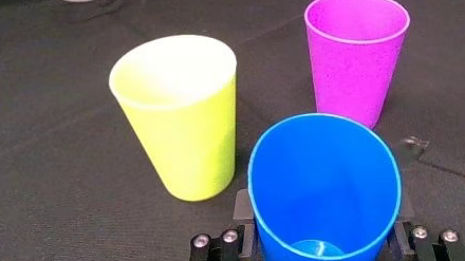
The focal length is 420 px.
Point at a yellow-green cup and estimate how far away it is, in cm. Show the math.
Location: (174, 84)
Opposite edges: (170, 192), (173, 36)
Apparent size = sqrt((173 - 170)^2 + (192 - 36)^2) = 156 px
Real size ≈ 9.1 cm
Depth = focal length * real size / apparent size = 420 * 9.1 / 156 = 24.5 cm
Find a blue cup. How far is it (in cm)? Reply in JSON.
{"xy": [324, 179], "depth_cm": 18.8}
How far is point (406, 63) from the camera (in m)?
0.354
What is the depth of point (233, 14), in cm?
42.6
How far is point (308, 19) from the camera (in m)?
0.250
